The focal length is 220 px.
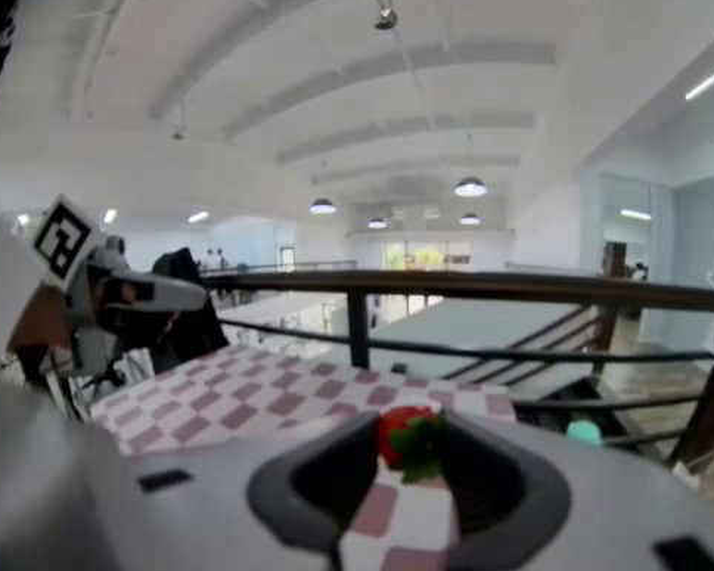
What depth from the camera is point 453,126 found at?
340.2cm

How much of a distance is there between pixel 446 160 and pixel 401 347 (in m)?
5.476

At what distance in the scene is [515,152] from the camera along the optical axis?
3.774 metres

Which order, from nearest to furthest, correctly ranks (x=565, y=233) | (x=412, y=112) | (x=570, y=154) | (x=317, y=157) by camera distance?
1. (x=570, y=154)
2. (x=565, y=233)
3. (x=412, y=112)
4. (x=317, y=157)

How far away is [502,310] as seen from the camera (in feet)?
5.717

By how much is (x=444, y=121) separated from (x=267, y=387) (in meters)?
4.740

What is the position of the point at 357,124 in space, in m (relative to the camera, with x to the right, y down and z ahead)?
(-0.110, -3.202, 4.025)

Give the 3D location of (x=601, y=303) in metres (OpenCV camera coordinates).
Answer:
(0.629, 0.032, 0.364)

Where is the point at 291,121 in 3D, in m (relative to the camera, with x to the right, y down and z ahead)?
(-1.374, -3.128, 3.875)

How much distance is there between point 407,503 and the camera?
0.218 meters

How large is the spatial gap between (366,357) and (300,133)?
515.9 centimetres

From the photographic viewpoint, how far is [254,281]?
0.879 metres

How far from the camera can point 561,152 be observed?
1921 mm

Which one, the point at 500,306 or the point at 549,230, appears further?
the point at 549,230

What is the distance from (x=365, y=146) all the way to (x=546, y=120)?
11.686 feet

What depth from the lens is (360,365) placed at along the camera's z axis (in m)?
0.713

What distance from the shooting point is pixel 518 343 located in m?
1.643

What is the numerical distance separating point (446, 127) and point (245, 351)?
15.125 ft

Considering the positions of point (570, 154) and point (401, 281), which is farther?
point (570, 154)

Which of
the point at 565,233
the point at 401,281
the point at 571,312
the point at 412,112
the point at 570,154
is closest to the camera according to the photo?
the point at 401,281

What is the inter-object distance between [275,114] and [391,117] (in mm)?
2111

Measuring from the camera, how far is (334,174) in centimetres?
588.8

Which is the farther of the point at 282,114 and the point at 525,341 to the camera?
the point at 282,114
